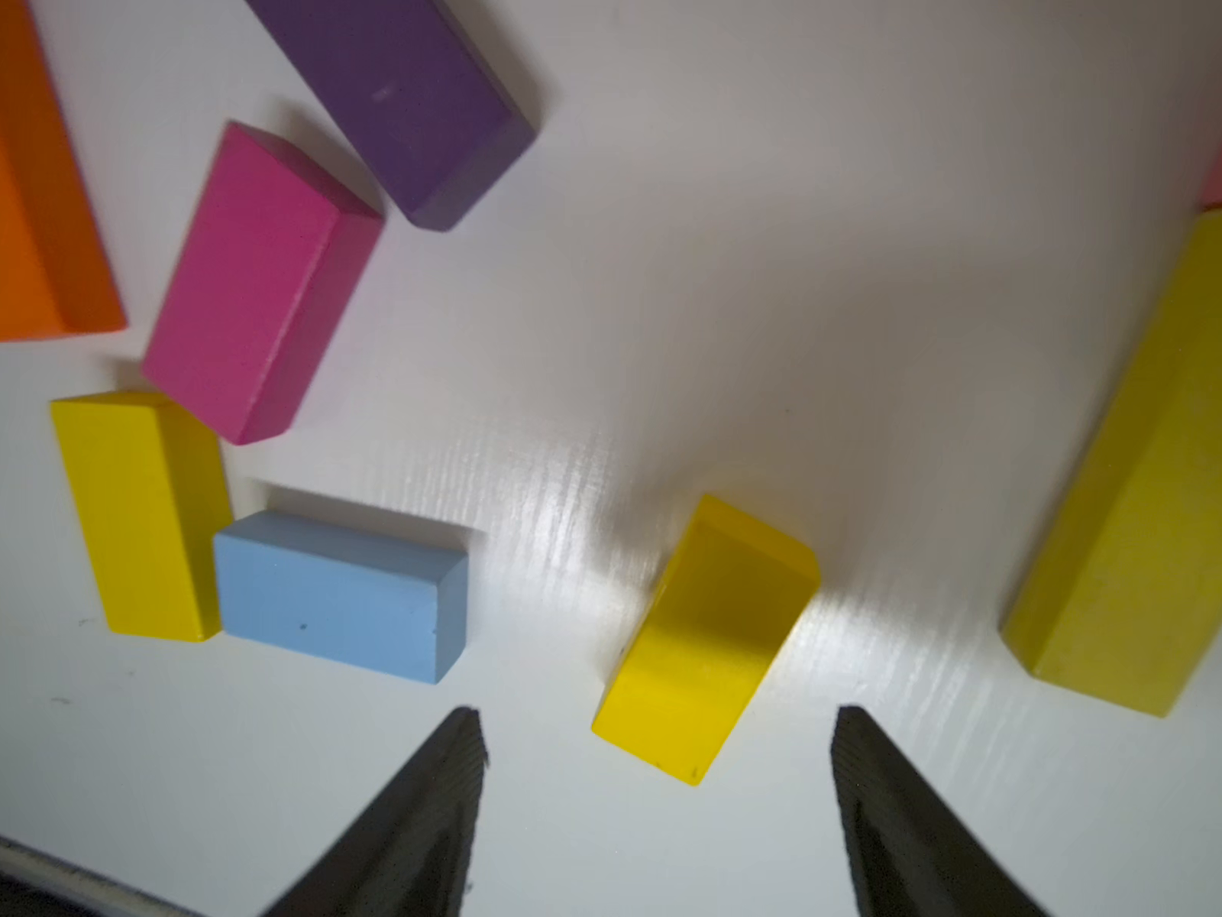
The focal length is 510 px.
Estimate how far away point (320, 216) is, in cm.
10.8
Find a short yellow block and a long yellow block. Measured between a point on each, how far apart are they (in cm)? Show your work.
Short yellow block: pixel (705, 636), depth ≈ 11.8 cm
Long yellow block: pixel (1195, 454), depth ≈ 9.8 cm
Difference across the image ≈ 9.9 cm
Depth difference = 11.8 − 9.8 = 2.0 cm
Distance = √(difference across the image² + depth difference²) = √(9.9² + 2.0²) = 10.1 cm
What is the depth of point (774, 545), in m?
0.116
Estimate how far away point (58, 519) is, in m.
0.149
